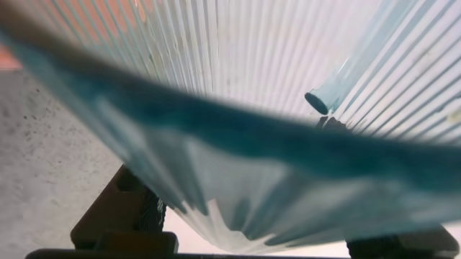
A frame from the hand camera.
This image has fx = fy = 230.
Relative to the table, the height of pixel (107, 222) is eleven centimetres.
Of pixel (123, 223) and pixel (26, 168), pixel (123, 223) is higher.
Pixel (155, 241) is thirteen centimetres above the table.
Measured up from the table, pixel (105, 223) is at eleven centimetres.
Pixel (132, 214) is twelve centimetres above the table.
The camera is fourteen centimetres above the table.
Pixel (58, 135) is zero centimetres above the table.
